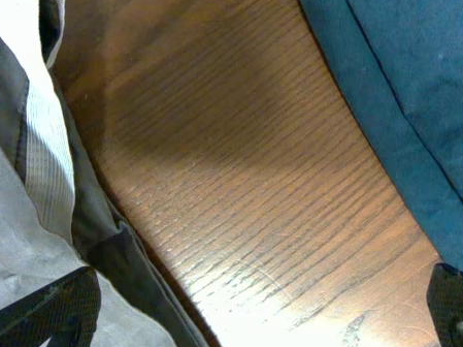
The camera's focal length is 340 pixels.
[request] Estimate the sideways and vertical offset of the fabric @ (462, 62) from the gripper's line of sight. In inches, please. Round it. Write numbers in words.
[reply] Right: four inches and up: two inches
[request] Where along the depth axis is the fabric @ (462, 62), counting from the camera? In inches, please. Round it. Write numbers in words.
[reply] Seven inches
[request] The gripper tips — how far from the cloth @ (24, 208)? In inches, please. Round it. Write numbers in words.
[reply] Five inches
